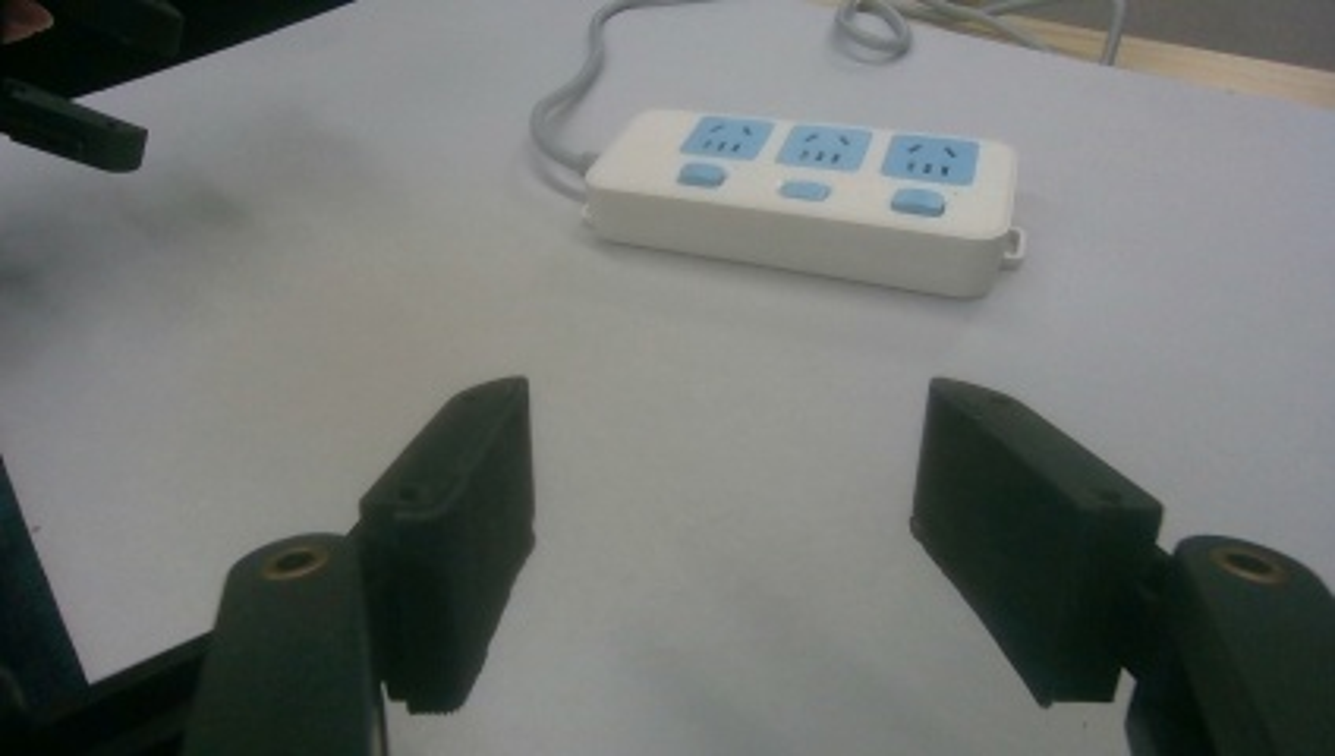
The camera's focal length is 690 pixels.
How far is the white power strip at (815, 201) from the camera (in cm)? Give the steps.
Real size ~ 16.2 cm
Opposite edges: (586, 179), (1009, 221)
Apparent size = sqrt((1009 - 586)**2 + (221 - 179)**2) = 425 px
Distance = focal length * real size / apparent size = 690 * 16.2 / 425 = 26.3 cm
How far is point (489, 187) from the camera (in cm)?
34.4
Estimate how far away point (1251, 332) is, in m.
0.23
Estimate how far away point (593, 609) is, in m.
0.19
